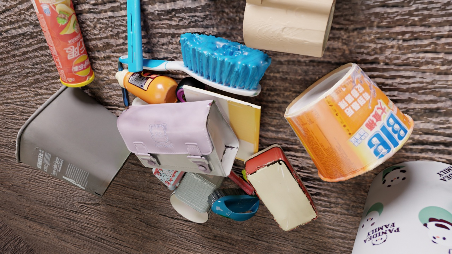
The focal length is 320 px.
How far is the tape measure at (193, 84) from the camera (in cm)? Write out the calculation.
Edge pixels: (178, 101), (205, 84)
Physical span ≈ 6.1 cm
Apparent span = √((205 − 178)² + (101 − 84)²) = 32 px
Depth = focal length × physical span / apparent span = 320 × 6.1 / 32 = 61.0 cm
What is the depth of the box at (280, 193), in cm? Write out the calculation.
Edge pixels: (258, 152), (302, 224)
Physical span ≈ 17.1 cm
Apparent span = √((302 − 258)² + (224 − 152)²) = 84 px
Depth = focal length × physical span / apparent span = 320 × 17.1 / 84 = 65.1 cm
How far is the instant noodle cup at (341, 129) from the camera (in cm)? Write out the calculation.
Edge pixels: (319, 177), (410, 116)
Physical span ≈ 15.7 cm
Apparent span = √((410 − 319)² + (177 − 116)²) = 110 px
Depth = focal length × physical span / apparent span = 320 × 15.7 / 110 = 45.7 cm
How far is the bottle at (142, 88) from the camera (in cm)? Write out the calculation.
Edge pixels: (115, 77), (177, 86)
Physical span ≈ 12.7 cm
Apparent span = √((177 − 115)² + (86 − 77)²) = 63 px
Depth = focal length × physical span / apparent span = 320 × 12.7 / 63 = 64.5 cm
